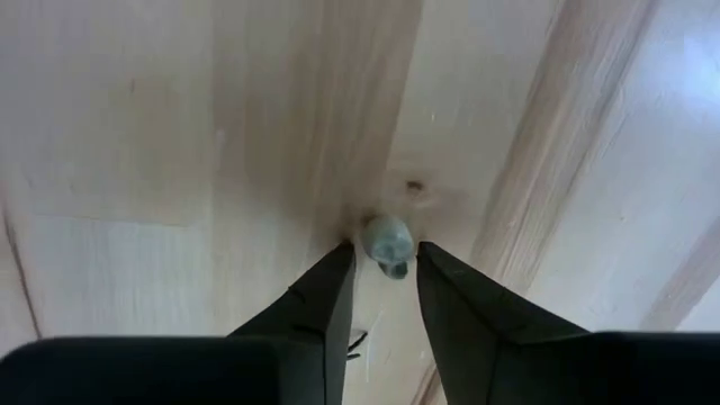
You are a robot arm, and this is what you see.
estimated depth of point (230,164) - 9.0 cm
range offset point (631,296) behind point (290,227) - 2.9 cm
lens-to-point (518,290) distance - 12.1 cm
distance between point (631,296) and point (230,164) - 14.2 cm
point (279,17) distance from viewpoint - 7.6 cm
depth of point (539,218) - 10.8 cm
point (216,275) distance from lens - 10.5 cm
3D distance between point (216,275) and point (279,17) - 7.0 cm
